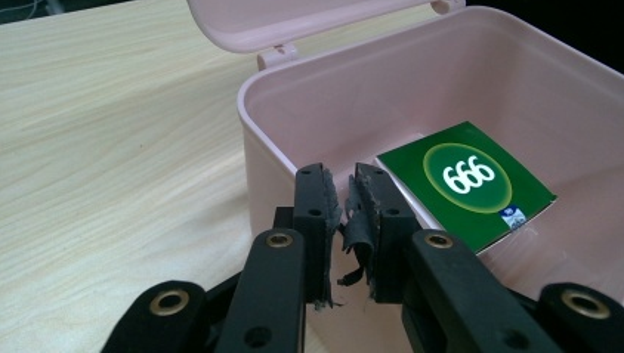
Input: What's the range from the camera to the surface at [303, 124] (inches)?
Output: 7.6 in
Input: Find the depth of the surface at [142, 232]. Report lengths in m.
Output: 0.228 m
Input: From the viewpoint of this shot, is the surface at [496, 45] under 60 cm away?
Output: yes
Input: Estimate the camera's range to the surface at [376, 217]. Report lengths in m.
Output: 0.082 m
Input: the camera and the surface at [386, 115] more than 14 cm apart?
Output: yes
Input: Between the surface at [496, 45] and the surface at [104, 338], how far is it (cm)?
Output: 32.9 cm
